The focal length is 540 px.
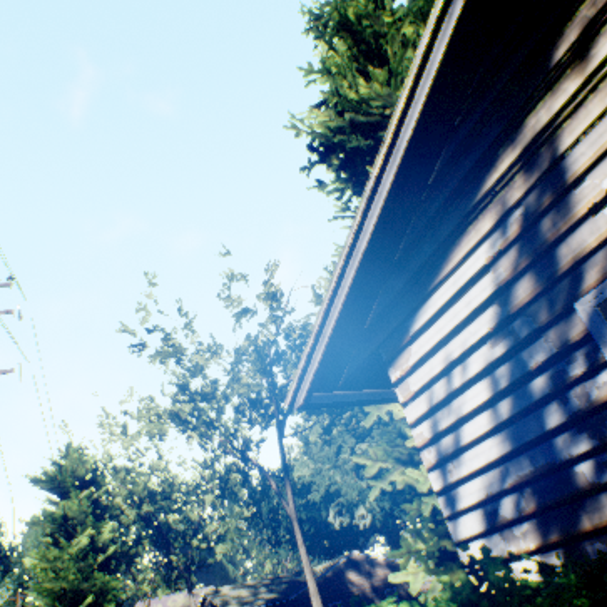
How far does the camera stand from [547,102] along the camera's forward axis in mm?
4183

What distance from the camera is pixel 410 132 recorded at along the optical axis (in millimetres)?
4707

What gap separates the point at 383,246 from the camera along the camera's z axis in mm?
5503

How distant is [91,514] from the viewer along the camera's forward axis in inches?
1237

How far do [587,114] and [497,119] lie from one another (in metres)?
0.80

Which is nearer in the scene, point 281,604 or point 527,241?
point 527,241

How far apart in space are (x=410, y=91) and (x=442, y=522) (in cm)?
831

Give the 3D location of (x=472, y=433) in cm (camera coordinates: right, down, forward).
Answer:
(145, 114, 464)

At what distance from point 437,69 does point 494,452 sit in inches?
122

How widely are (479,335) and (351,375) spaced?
6.48ft

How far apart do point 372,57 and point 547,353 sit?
14244mm

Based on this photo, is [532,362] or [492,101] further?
[492,101]

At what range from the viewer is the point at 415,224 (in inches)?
213

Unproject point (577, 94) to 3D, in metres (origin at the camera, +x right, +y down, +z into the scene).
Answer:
(1.88, -1.43, 3.98)

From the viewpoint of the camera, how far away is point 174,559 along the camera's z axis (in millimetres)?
51937

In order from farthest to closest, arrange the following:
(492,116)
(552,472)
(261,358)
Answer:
(261,358) > (492,116) > (552,472)

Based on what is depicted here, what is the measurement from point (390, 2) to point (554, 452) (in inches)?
555

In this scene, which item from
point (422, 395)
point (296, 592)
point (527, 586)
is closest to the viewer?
point (527, 586)

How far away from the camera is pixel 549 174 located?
413 centimetres

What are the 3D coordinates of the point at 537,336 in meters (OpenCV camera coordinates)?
(1.75, 0.27, 4.14)

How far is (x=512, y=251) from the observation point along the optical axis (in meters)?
4.38

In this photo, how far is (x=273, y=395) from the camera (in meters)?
31.1

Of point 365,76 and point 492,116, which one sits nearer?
point 492,116
